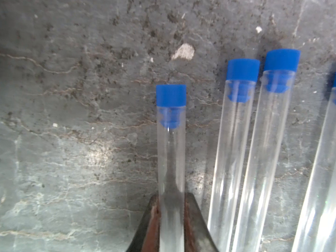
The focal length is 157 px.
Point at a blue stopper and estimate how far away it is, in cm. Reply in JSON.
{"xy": [242, 70], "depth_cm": 8.1}
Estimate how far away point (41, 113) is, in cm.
8.3
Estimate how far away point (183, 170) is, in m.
0.094
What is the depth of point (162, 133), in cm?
8.8
